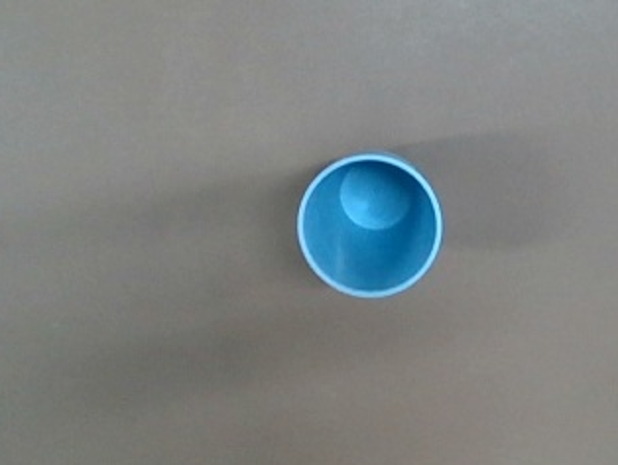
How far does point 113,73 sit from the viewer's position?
0.515m

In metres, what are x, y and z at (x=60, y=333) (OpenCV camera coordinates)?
(-0.172, 0.071, 0.562)

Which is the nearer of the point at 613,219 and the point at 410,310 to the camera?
the point at 613,219

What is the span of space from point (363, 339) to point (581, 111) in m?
0.215

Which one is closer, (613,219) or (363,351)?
(613,219)

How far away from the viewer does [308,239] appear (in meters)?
0.446

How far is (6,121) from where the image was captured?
1.744ft

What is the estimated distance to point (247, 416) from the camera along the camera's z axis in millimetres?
559

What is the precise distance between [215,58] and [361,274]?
0.563 feet

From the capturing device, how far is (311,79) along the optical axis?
1.632 feet

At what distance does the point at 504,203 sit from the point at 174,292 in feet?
0.771

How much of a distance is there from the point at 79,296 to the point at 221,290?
0.324 ft

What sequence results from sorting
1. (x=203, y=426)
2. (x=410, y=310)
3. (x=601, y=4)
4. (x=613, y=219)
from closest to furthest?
(x=601, y=4) → (x=613, y=219) → (x=410, y=310) → (x=203, y=426)

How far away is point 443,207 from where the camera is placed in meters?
0.505

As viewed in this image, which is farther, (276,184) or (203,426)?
(203,426)

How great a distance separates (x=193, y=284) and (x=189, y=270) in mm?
10

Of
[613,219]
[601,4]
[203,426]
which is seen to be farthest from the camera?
[203,426]

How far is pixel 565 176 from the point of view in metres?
0.487

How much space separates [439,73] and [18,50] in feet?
0.888

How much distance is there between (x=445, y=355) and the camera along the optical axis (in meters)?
0.528

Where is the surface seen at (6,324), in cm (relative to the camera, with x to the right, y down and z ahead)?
(-20.8, 6.4, 56.5)

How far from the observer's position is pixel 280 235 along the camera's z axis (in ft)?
1.723

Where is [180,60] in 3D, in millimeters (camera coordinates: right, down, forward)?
(-81, -111, 506)
